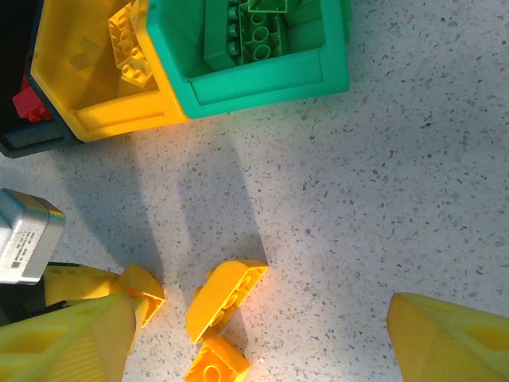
Q: Suppose the black bin at (32, 143) gets nudged to the left in the picture; would it end up more centred?
A: no
Q: Which way should the camera turn, left or right, for the yellow bin at (111, 119) to leave the frame before whatever is at the centre of the current view does?
A: right
